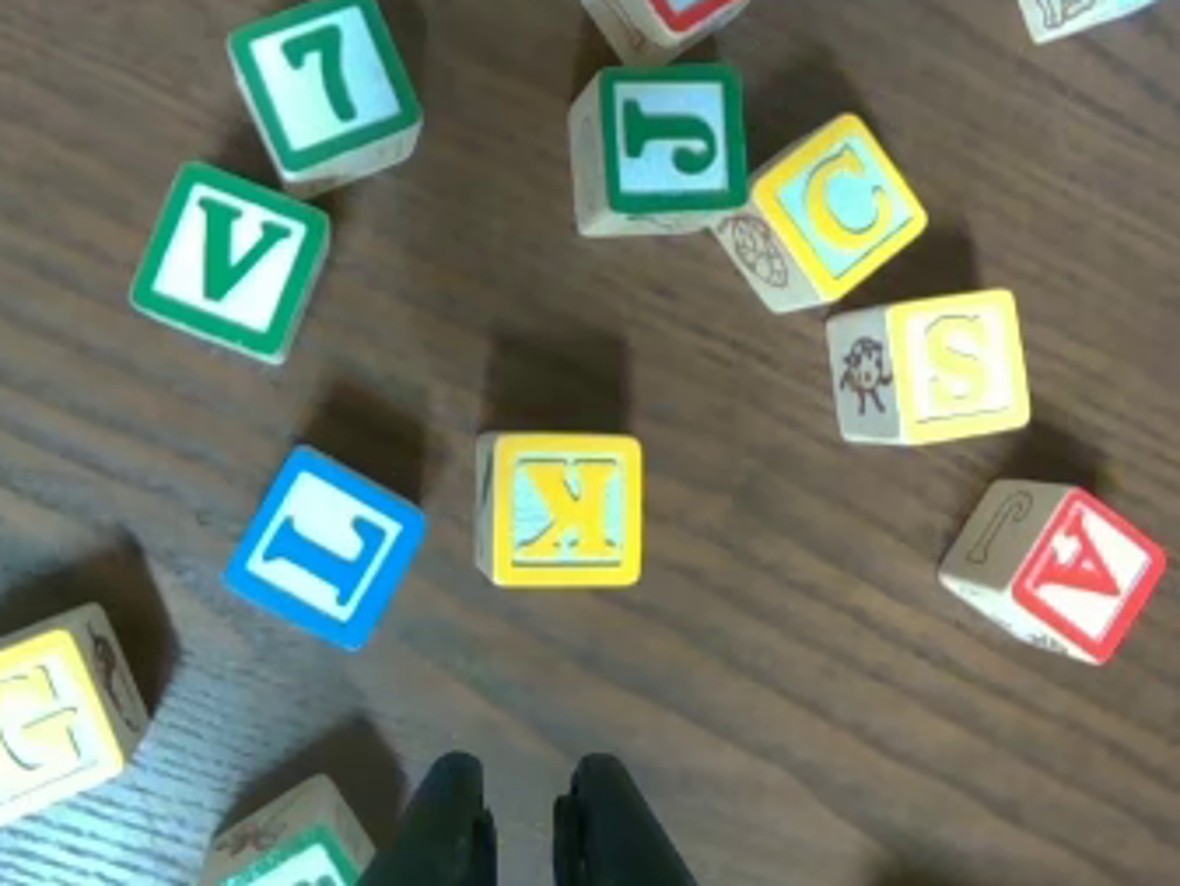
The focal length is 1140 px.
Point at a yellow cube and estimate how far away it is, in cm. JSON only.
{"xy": [558, 481], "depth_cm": 22.6}
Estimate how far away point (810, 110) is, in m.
0.267
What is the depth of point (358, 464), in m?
0.250
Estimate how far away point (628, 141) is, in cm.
22.9
